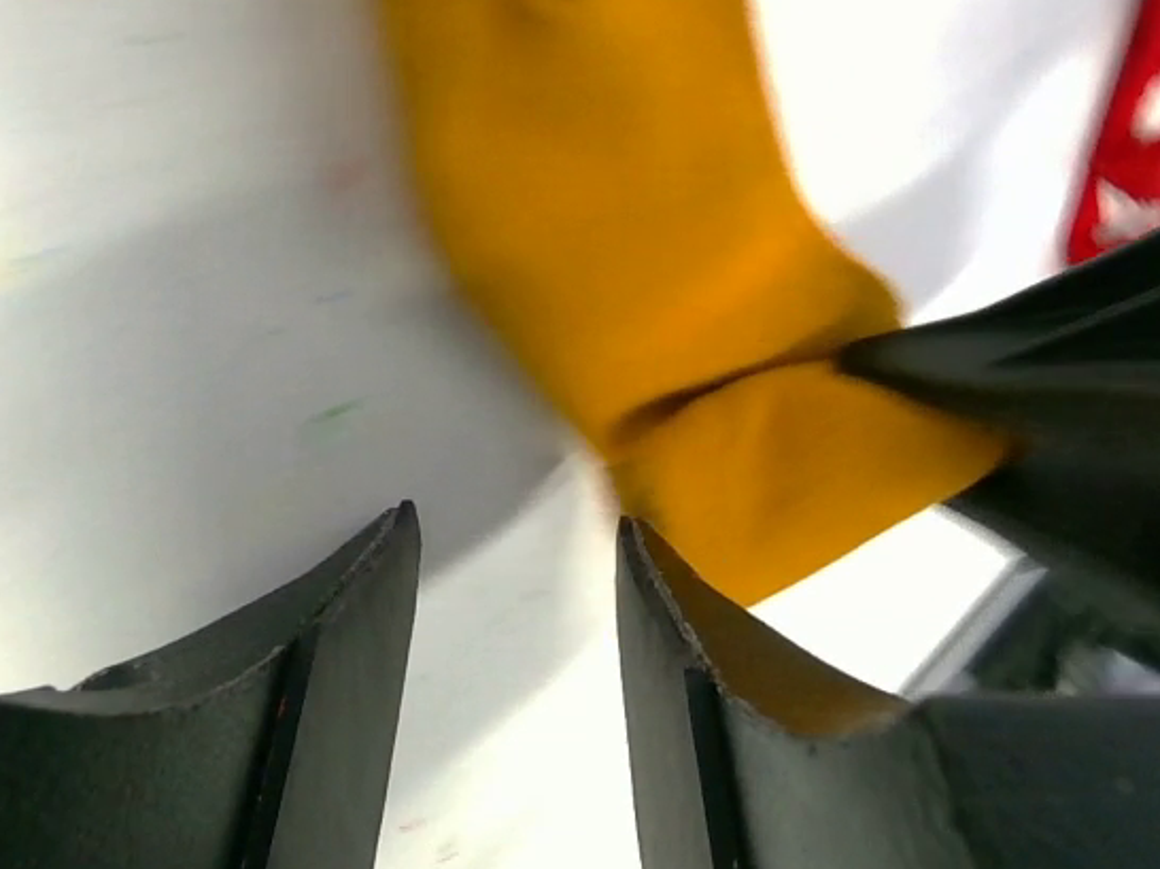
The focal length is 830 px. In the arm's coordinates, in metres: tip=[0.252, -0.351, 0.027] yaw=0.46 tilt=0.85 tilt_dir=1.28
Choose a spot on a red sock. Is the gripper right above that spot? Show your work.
Red sock: at (1158, 171)
Going straight down, the gripper lands at: (469, 504)
Error right in the picture ≈ 0.260 m
Error up in the picture ≈ 0.064 m
Picture right, in the arm's axes = (cos(yaw), sin(yaw)) = (cos(0.46), sin(0.46)) = (0.896, 0.444)
Picture up, in the arm's axes = (-sin(yaw), cos(yaw)) = (-0.444, 0.896)
Move = error right × picture right + error up × picture up = 0.260 × (0.896, 0.444) + 0.064 × (-0.444, 0.896) = (0.205, 0.173) m
Goal = tip + move = (0.252, -0.351) + (0.205, 0.173) = (0.457, -0.178) m
Distance to move = √(0.205² + 0.173²) = 0.268 m
Lined up (within 0.02 m)? 0.268 ≥ 0.02, so no
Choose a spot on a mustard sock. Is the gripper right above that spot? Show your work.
Mustard sock: at (621, 224)
Going straight down, the gripper lands at: (469, 504)
Error right in the picture ≈ 0.028 m
Error up in the picture ≈ 0.052 m
Picture right, in the arm's axes = (cos(yaw), sin(yaw)) = (cos(0.46), sin(0.46)) = (0.896, 0.444)
Picture up, in the arm's axes = (-sin(yaw), cos(yaw)) = (-0.444, 0.896)
Move = error right × picture right + error up × picture up = 0.028 × (0.896, 0.444) + 0.052 × (-0.444, 0.896) = (0.002, 0.059) m
Goal = tip + move = (0.252, -0.351) + (0.002, 0.059) = (0.254, -0.292) m
Distance to move = √(0.002² + 0.059²) = 0.059 m
Lined up (within 0.02 m)? 0.059 ≥ 0.02, so no
